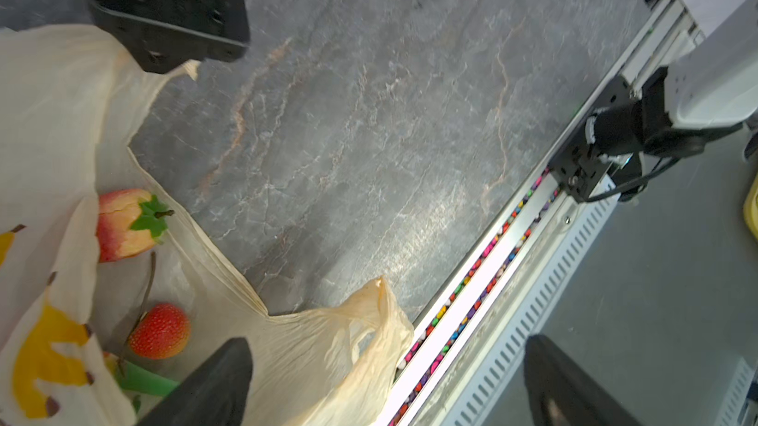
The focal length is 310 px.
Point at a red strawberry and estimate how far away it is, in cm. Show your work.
Pixel: (159, 338)
Edges: (142, 320), (182, 349)
Size in pixels = sqrt((182 - 142)**2 + (349 - 320)**2) = 49 px
Real size ~ 3.8 cm
Depth = focal length * real size / size in pixels = 310 * 3.8 / 49 = 24.0 cm
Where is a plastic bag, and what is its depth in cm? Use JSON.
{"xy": [42, 106], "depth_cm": 19.1}
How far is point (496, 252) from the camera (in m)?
0.386
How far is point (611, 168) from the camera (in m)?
0.460
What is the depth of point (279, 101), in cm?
32.1
